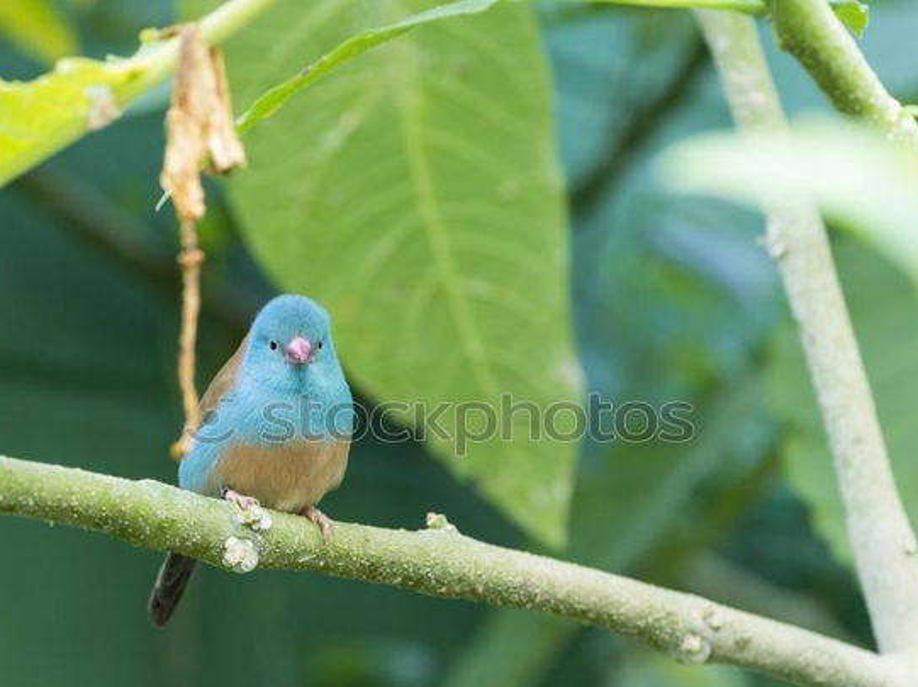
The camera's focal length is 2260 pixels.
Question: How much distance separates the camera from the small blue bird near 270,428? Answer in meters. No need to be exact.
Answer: 0.59 meters.

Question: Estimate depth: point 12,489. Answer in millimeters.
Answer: 414 millimeters.

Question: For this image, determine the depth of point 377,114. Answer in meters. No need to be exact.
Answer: 0.64 meters.

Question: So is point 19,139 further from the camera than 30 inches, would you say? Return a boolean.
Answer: False

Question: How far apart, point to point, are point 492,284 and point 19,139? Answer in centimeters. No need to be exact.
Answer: 23 centimeters.

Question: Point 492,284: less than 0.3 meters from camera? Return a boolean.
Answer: False

